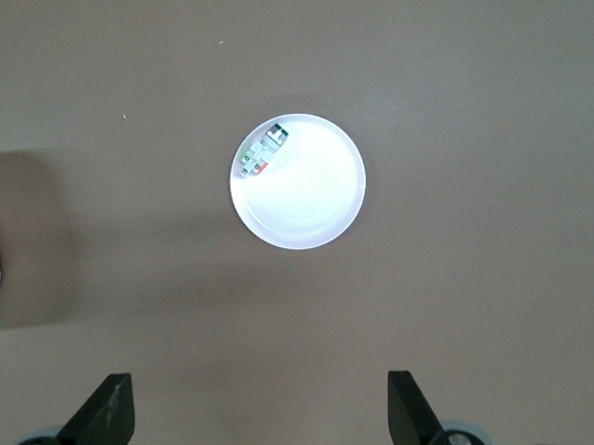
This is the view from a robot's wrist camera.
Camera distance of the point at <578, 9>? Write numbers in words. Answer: fifty-seven centimetres
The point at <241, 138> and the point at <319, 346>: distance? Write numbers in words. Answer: thirty-two centimetres
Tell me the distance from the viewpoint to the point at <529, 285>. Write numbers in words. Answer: sixty-three centimetres
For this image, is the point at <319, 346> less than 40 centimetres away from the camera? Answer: no
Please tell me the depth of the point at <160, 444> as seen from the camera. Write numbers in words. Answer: sixty-seven centimetres
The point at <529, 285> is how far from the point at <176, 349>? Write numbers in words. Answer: fifty-three centimetres
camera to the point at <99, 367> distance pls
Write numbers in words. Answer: sixty-five centimetres
